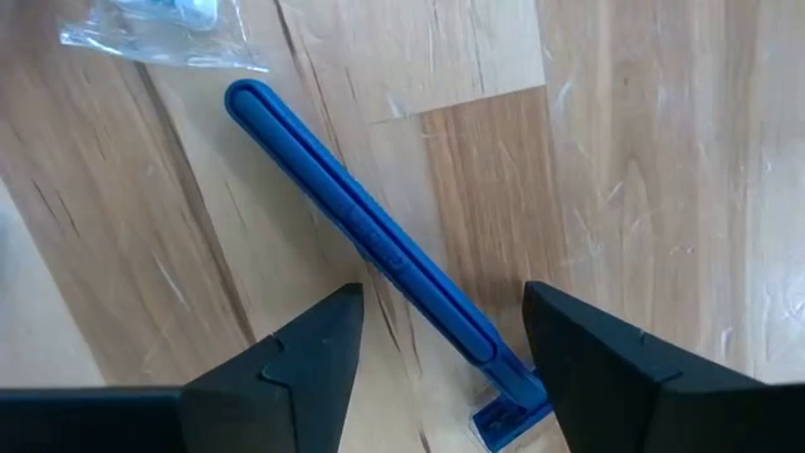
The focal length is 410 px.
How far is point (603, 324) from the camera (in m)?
0.078
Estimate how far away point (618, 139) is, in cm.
9.3
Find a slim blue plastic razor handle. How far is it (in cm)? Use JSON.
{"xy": [258, 108], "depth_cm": 8.3}
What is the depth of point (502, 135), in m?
0.092
